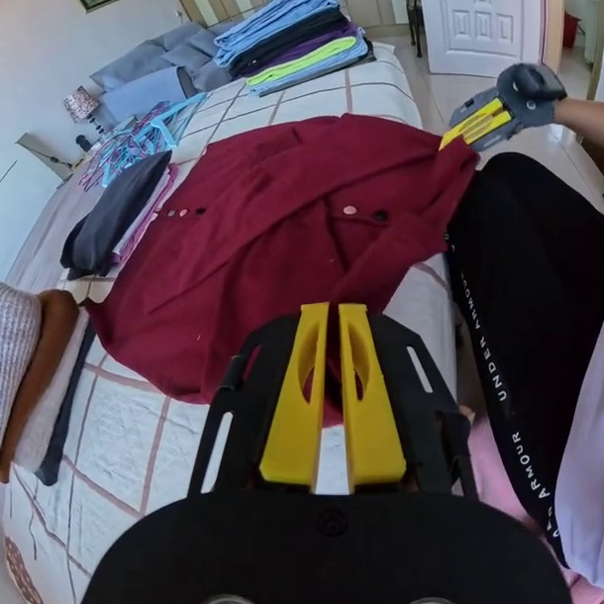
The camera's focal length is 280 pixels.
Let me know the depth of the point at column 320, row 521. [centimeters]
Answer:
Around 4.6 cm
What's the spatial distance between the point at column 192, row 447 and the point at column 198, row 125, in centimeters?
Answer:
Around 104.4 cm
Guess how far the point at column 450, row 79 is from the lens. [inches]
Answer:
Around 67.5 in
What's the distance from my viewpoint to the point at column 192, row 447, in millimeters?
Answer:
Around 326 mm
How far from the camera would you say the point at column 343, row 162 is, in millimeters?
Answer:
Around 451 mm
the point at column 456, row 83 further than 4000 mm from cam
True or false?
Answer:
False
